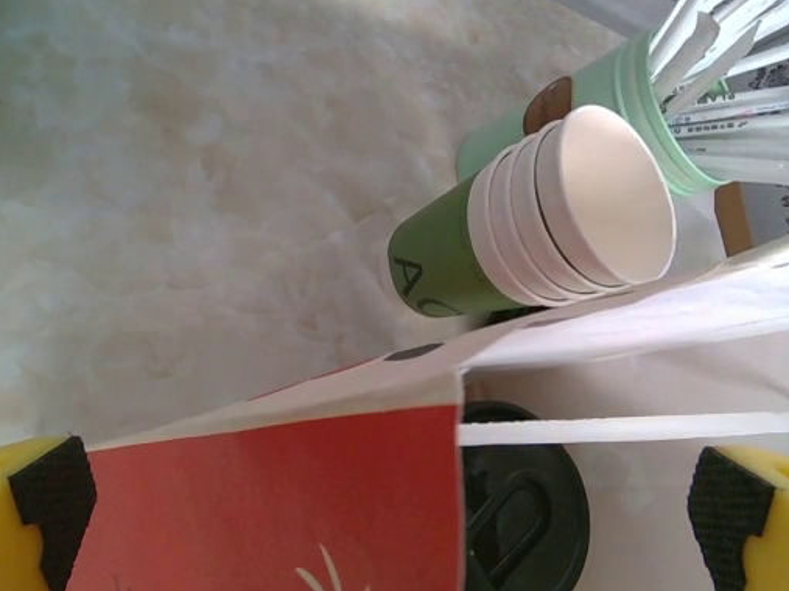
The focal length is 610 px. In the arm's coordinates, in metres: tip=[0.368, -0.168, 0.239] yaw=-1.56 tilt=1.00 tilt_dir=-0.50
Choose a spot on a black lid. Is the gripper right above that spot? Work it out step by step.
Black lid: at (522, 526)
Spot straight below the gripper: (72, 479)
Gap right in the picture ≈ 0.135 m
Gap up in the picture ≈ -0.016 m
Picture right, in the arm's axes = (cos(yaw), sin(yaw)) = (cos(-1.56), sin(-1.56)) = (0.011, -1.000)
Picture up, in the arm's axes = (-sin(yaw), cos(yaw)) = (1.000, 0.011)
Move = gap right × picture right + gap up × picture up = 0.135 × (0.011, -1.000) + (-0.016) × (1.000, 0.011) = (-0.015, -0.135) m
Target = tip + move = (0.368, -0.168) + (-0.015, -0.135) = (0.353, -0.303) m
Distance to move = √((-0.015)² + (-0.135)²) = 0.136 m
Lined up (within 0.02 m)? 0.136 ≥ 0.02, so no
